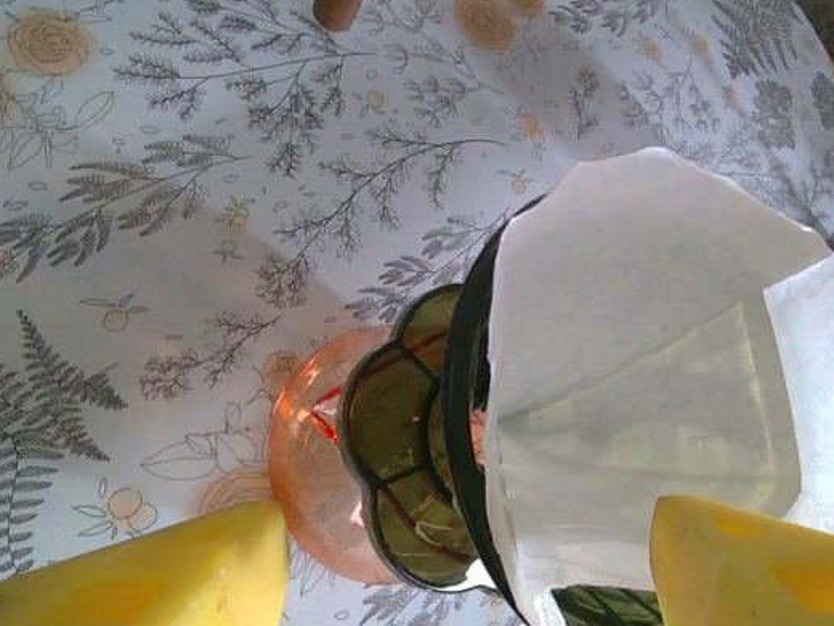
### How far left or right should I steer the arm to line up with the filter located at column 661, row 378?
2.1 in to the right

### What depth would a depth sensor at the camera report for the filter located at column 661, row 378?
approx. 6.6 in

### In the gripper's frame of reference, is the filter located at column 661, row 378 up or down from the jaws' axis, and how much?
0.8 in down

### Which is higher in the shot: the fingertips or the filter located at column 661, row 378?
the filter located at column 661, row 378

